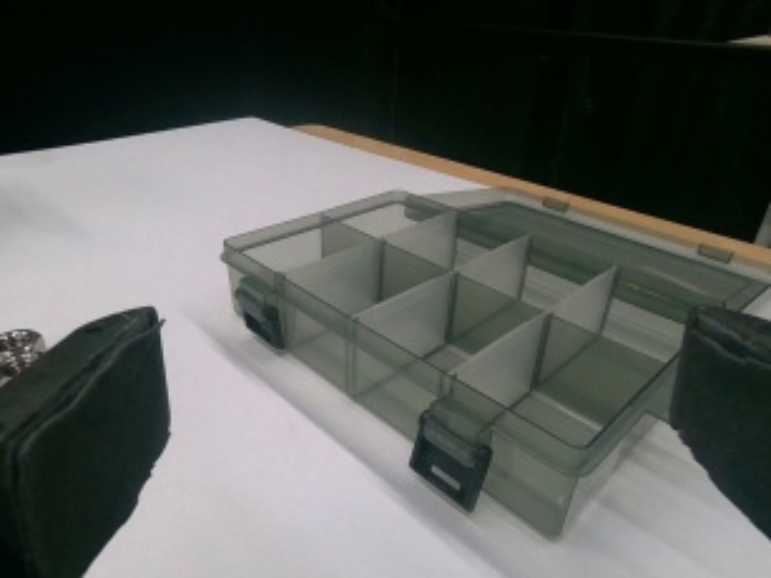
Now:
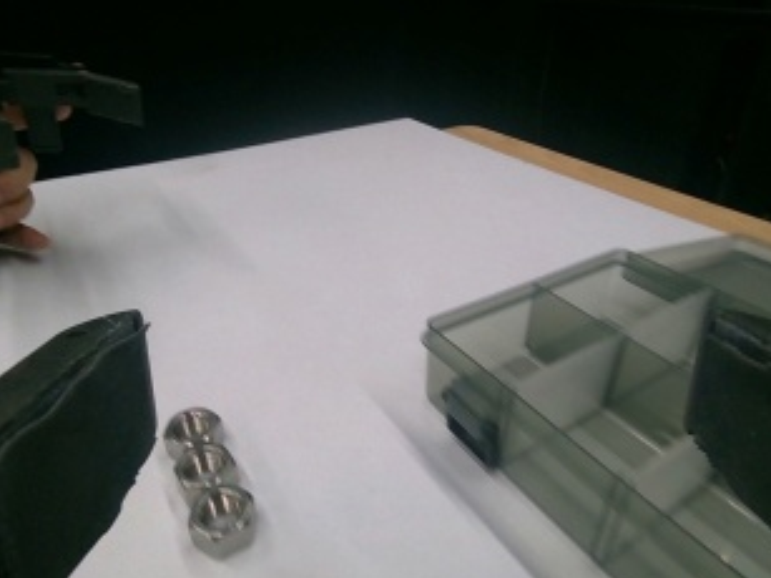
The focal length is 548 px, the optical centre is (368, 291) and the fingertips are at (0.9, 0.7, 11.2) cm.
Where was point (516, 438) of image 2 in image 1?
[296, 320]
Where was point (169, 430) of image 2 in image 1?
out of view
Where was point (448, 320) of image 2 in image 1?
[245, 240]
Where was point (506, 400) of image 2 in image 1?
[279, 286]
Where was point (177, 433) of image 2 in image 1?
out of view
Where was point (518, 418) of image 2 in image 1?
[292, 299]
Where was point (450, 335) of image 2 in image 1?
[249, 252]
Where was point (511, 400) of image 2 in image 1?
[282, 284]
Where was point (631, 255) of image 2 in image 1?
[411, 196]
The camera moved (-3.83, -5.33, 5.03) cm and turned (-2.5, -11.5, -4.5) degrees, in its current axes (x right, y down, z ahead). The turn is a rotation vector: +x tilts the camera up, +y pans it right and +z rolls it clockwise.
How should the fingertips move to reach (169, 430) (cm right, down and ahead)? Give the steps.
Same point in image 1: out of view, so can't triangulate
Estimated depth ≈ 21.7 cm
Right of the camera = (x - centre x) * depth / focal length = (169 - 368) * 21.7 / 548 = -7.9 cm
Down from the camera = (y - centre y) * depth / focal length = (430 - 291) * 21.7 / 548 = 5.5 cm
From the fingertips = (right, down, depth) - fingertips = (-7.9, 5.5, 21.7) - (0.9, 0.7, 11.2) = (-8.8, 4.8, 10.5) cm
Between the fingers? no
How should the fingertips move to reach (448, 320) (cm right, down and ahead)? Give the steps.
Same point in image 1: (245, 240)
Lens distortion: small
With the camera's turn undone = (245, 240) rotated by (2.5, 11.5, 4.5) degrees = (362, 212)
Parallax in y = 212 - 320 = -108 px
Pixels from centre = 212 - 291 = -79 px
Depth = (focal length * move down - pixels from centre * move ahead) / parallax = (548 * (-5.33) - (-79) * 5.03) / (-108) = (-2920.84 - (-397.37)) / (-108) = -2523.47 / (-108) = 23.4 cm
Right of the camera = (x - centre x) * depth / focal length = (448 - 368) * 23.4 / 548 = 3.4 cm
Down from the camera = (y - centre y) * depth / focal length = (320 - 291) * 23.4 / 548 = 1.2 cm
From the fingertips = (right, down, depth) - fingertips = (3.4, 1.2, 23.4) - (0.9, 0.7, 11.2) = (2.5, 0.5, 12.2) cm
Between the fingers? no
